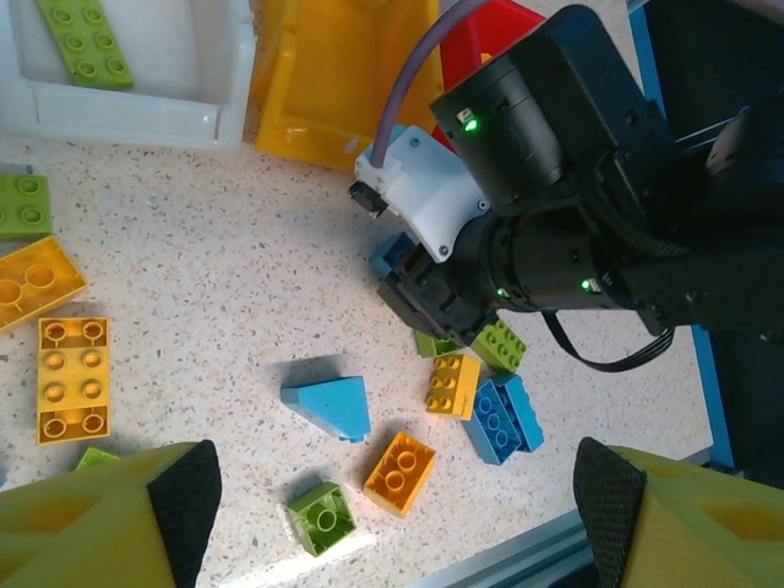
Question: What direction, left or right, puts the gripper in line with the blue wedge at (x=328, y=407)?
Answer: That's left.

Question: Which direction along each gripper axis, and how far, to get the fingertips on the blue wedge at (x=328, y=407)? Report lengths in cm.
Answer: Move 4.5cm left, 13.1cm down and 17.1cm forward.

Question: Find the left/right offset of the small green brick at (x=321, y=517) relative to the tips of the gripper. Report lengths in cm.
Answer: Estimate: 4.9cm left.

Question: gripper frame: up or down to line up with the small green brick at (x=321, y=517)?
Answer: It's down.

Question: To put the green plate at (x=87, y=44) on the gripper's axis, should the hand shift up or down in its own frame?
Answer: The gripper should go up.

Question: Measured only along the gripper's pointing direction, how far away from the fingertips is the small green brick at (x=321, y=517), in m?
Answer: Approximately 0.138m.

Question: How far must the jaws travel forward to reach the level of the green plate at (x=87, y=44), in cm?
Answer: Roughly 24.7cm.

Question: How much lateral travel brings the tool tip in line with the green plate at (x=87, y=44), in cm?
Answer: Best guess: 18.7cm left.

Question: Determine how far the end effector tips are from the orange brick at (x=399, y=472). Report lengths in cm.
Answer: 26.0cm, roughly.

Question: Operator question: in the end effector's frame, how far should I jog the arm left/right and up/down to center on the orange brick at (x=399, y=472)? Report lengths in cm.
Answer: Move the gripper 0.1cm right and 19.2cm down.

